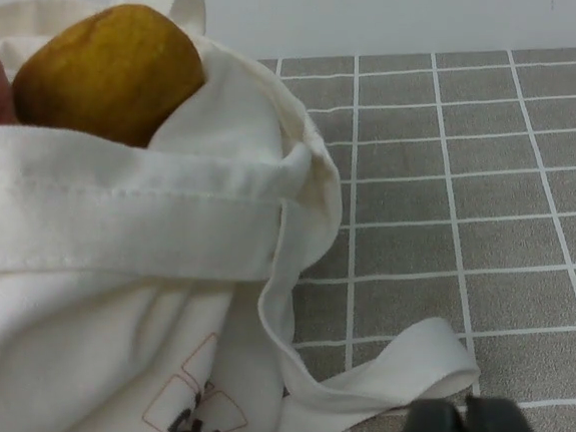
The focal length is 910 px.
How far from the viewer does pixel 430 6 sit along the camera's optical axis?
572 mm

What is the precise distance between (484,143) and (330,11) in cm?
15.3

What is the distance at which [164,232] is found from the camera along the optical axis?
26.8 cm

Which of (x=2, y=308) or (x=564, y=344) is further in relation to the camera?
(x=564, y=344)

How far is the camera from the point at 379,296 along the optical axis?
0.386 metres

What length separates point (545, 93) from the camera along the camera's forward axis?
0.526 metres

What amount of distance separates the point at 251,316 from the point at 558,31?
357 millimetres

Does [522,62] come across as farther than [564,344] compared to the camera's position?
Yes

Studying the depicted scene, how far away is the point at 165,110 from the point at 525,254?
17.6 cm

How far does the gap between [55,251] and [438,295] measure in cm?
18.5

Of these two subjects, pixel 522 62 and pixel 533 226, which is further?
pixel 522 62

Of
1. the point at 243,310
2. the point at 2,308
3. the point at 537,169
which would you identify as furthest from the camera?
the point at 537,169

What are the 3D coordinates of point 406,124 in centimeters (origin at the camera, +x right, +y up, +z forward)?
(6.6, 5.1, 50.6)

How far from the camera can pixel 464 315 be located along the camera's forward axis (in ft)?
1.219

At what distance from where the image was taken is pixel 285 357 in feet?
1.045

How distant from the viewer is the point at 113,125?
314mm

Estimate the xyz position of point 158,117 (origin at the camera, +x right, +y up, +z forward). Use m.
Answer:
(-0.044, 0.034, 0.323)

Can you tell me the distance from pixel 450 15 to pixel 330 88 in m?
0.099

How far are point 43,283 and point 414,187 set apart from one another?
0.244 metres

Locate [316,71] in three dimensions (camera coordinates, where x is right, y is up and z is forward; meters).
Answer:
(0.017, 0.090, 0.566)

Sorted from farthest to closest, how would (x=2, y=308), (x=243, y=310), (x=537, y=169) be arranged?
(x=537, y=169) > (x=243, y=310) > (x=2, y=308)

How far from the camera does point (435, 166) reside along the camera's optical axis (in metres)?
0.467

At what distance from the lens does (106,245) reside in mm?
256
